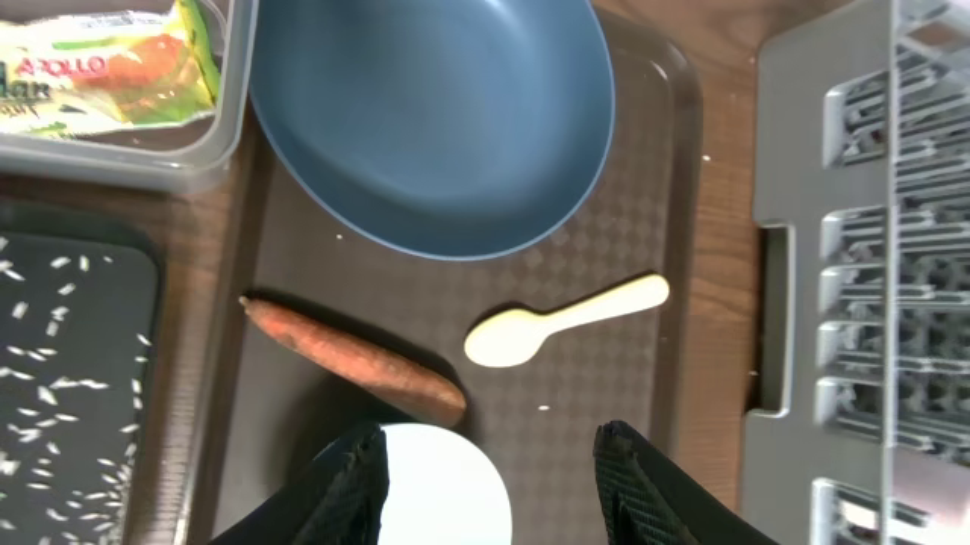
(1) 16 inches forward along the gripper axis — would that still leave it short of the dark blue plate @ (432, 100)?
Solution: No
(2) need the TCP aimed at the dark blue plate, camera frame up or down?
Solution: Up
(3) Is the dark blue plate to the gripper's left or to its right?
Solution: Left
